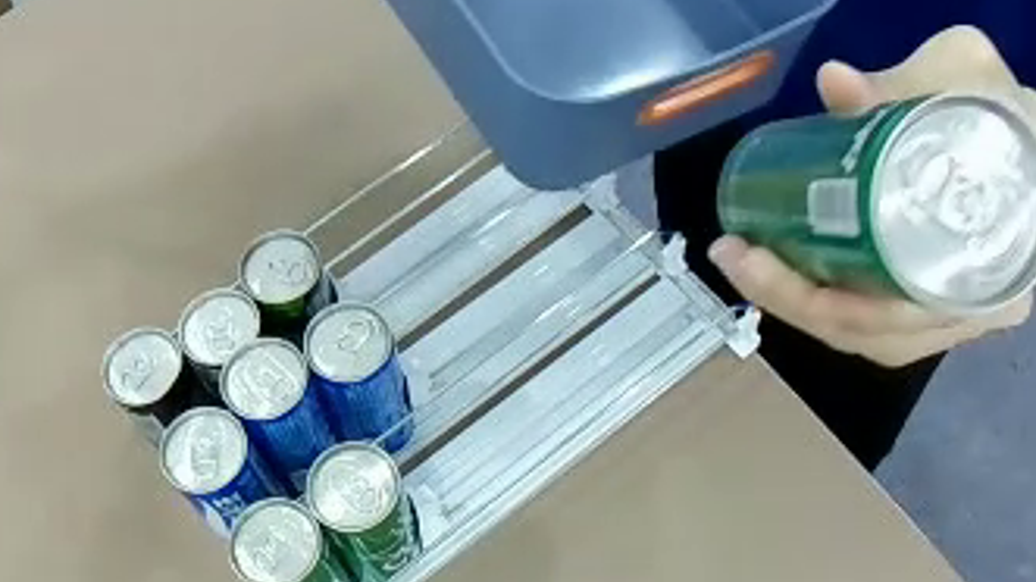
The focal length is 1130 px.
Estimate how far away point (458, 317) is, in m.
0.80
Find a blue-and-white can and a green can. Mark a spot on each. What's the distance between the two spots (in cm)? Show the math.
Blue-and-white can: pixel (352, 355), depth ~ 64.2 cm
Green can: pixel (361, 502), depth ~ 60.8 cm
Difference in the image plane ~ 8.2 cm
Depth difference = 64.2 - 60.8 = 3.4 cm
Straight-line distance = sqrt(difference in the image plane**2 + depth difference**2) = sqrt(8.2**2 + 3.4**2) = 8.9 cm
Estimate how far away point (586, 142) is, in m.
0.54
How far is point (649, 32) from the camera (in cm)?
62.9
